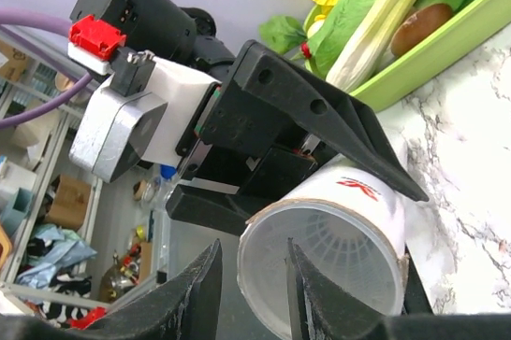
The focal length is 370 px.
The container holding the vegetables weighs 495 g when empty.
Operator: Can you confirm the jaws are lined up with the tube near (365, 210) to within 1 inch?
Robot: no
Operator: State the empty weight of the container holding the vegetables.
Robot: 495 g
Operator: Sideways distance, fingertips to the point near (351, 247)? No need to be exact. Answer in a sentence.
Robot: Laterally, the point near (351, 247) lies away from the gripper tips by 2 inches right.
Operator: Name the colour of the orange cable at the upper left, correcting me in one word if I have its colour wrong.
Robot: purple
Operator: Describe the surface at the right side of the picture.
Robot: white marble-patterned surface
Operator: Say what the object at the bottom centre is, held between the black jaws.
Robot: a white, hollow cylindrical container
